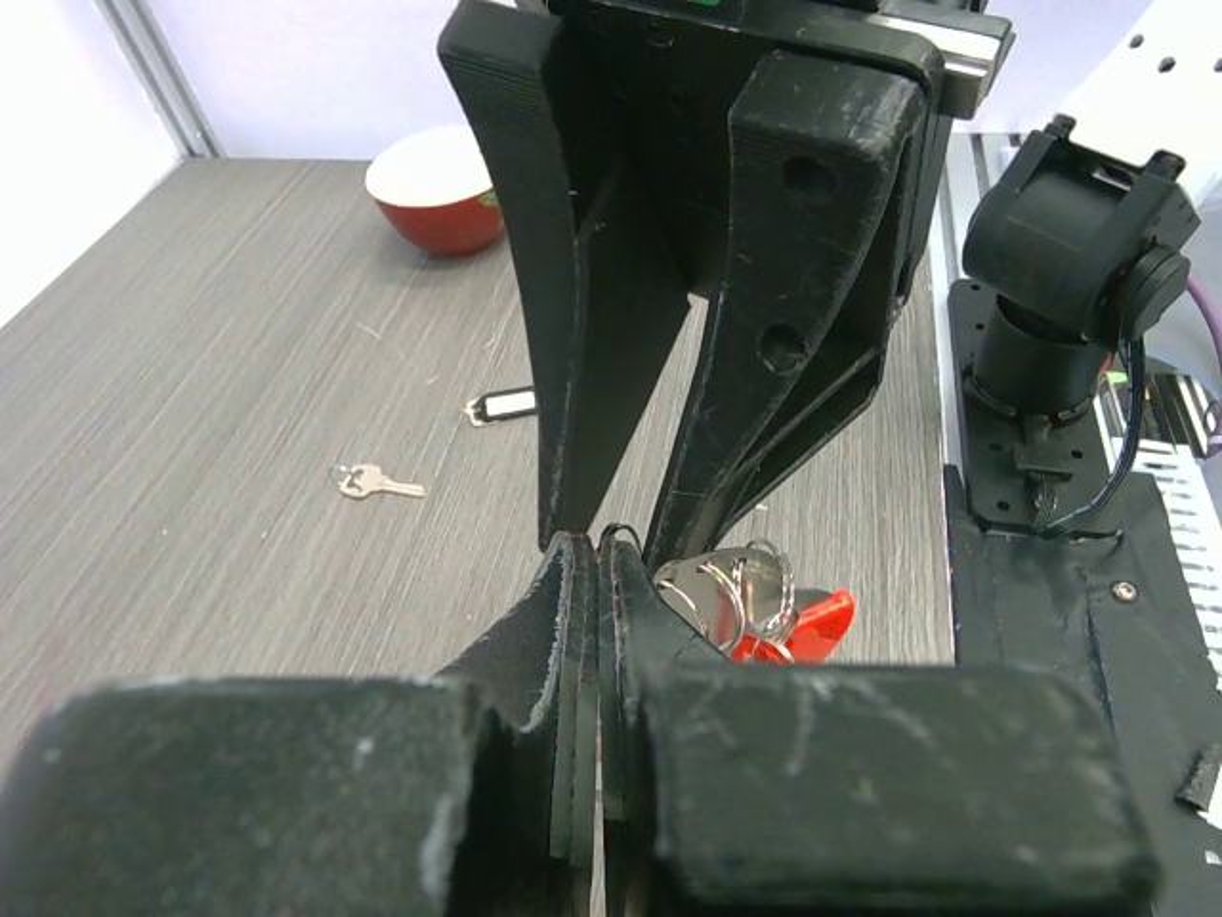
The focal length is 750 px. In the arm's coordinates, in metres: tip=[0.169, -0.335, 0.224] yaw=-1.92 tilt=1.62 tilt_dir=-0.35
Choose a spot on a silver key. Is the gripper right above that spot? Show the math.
Silver key: at (363, 478)
Where the gripper would land: (667, 851)
Offset right in the image ≈ -0.169 m
Offset up in the image ≈ 0.208 m
Image right, in the arm's axes = (cos(yaw), sin(yaw)) = (cos(-1.92), sin(-1.92)) = (-0.342, -0.940)
Image up, in the arm's axes = (-sin(yaw), cos(yaw)) = (0.940, -0.342)
Move = offset right × image right + offset up × image up = -0.169 × (-0.342, -0.940) + 0.208 × (0.940, -0.342) = (0.253, 0.088) m
Goal = tip + move = (0.169, -0.335) + (0.253, 0.088) = (0.422, -0.247) m
Length of the move = √(0.253² + 0.088²) = 0.268 m
Lined up (within 0.02 m)? 0.268 ≥ 0.02, so no
